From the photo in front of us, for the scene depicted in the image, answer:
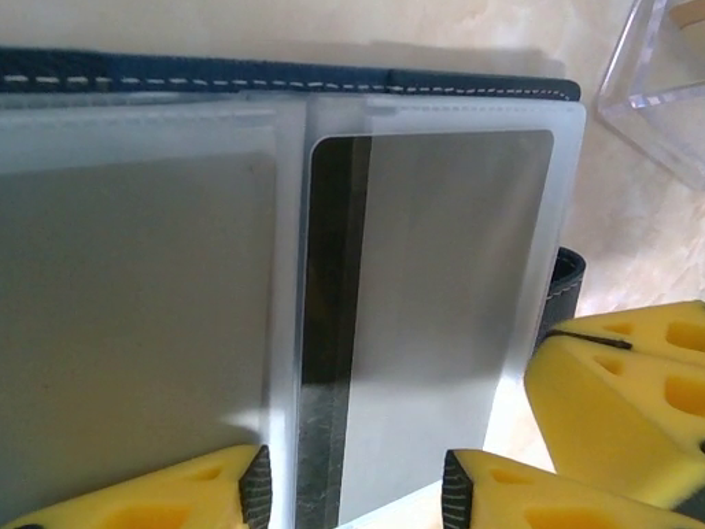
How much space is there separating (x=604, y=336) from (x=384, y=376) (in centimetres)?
4.7

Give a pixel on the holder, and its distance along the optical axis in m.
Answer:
(254, 285), 0.079 m

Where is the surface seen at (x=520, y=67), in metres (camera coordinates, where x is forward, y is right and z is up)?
(0.115, 0.036, 0.042)

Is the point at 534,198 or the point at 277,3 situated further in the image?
the point at 534,198

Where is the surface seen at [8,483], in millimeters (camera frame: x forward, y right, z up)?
(66, -43, -27)

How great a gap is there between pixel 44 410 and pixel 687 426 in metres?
0.097

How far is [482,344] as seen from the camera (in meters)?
0.122

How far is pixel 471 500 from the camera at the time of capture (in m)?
0.075

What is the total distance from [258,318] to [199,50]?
0.125ft

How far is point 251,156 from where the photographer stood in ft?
0.234

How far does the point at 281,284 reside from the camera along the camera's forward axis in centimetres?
8.2

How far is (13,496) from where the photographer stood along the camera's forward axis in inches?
2.65

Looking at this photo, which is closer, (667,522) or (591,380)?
(667,522)

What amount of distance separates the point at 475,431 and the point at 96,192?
0.108m

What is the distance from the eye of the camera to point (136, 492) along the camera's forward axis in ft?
0.233

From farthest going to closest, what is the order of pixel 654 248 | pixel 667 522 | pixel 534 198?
pixel 654 248, pixel 534 198, pixel 667 522

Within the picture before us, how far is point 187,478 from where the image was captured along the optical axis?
7.5cm

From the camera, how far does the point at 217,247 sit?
0.073 m
